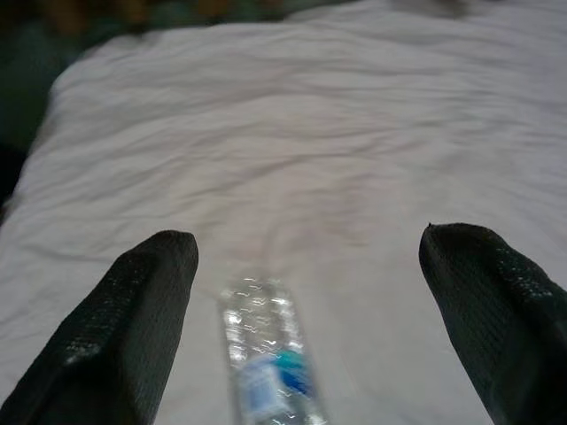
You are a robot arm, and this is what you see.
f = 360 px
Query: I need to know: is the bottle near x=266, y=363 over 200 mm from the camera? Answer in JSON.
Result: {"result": true}
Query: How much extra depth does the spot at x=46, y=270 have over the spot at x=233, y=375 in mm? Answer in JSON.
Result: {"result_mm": 95}
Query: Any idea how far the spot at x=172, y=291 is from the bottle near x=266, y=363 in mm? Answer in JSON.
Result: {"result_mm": 271}
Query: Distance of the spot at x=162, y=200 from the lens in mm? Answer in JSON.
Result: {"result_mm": 475}
